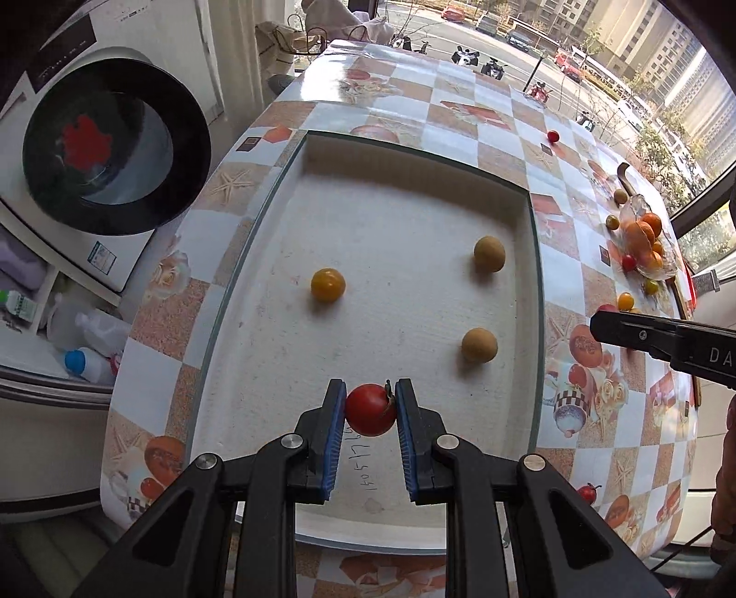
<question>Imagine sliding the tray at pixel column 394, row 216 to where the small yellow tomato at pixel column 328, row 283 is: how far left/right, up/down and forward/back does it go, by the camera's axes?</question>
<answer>5 cm left, 6 cm down, 4 cm back</answer>
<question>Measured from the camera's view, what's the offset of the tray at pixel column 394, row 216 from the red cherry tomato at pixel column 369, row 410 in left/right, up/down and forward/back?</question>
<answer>2 cm right, 12 cm up, 11 cm forward</answer>
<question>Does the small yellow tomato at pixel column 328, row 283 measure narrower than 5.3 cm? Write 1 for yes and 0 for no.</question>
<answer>1</answer>
